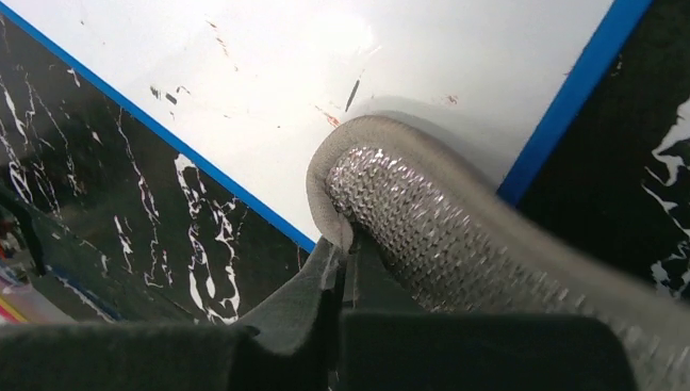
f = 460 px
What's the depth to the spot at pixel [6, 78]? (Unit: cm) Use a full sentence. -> In camera coordinates, the spot at pixel [6, 78] has a depth of 28.5 centimetres.
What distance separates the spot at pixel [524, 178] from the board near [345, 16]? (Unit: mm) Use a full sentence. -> The estimated distance from the board near [345, 16] to the spot at pixel [524, 178] is 64 millimetres.
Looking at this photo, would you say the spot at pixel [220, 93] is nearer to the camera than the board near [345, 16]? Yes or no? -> No.
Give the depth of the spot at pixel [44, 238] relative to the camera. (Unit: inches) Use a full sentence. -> Seen from the camera, the spot at pixel [44, 238] lies at a depth of 15.1 inches.
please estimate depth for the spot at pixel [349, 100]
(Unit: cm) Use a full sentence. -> In camera coordinates, the spot at pixel [349, 100] has a depth of 13.5 centimetres.
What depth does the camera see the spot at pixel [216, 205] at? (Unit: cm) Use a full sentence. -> Seen from the camera, the spot at pixel [216, 205] lies at a depth of 20.7 centimetres.
